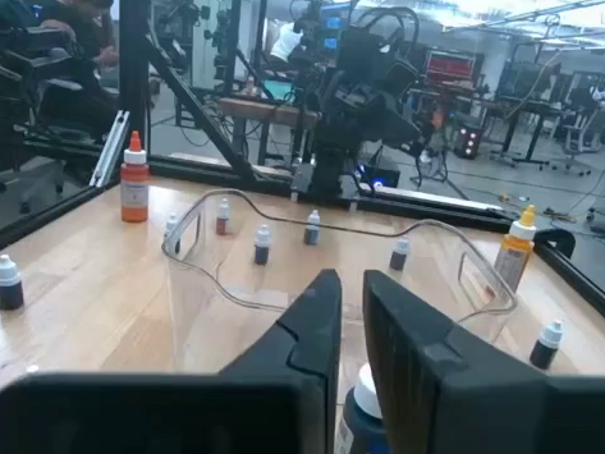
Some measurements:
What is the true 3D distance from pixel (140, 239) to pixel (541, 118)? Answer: 4.194 meters.
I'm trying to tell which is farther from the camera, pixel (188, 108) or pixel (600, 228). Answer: Pixel (600, 228).
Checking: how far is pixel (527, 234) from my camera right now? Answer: 0.497 meters.
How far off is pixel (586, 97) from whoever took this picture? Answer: 3.698 meters.
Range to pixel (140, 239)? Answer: 0.524 meters.
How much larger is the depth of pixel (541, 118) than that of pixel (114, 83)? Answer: 3.044 meters.
